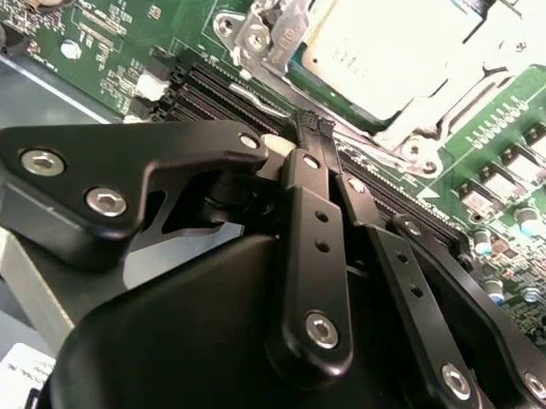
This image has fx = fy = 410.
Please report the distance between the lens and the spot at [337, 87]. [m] 0.15
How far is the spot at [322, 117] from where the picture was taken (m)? 0.16
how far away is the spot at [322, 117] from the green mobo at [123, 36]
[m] 0.08
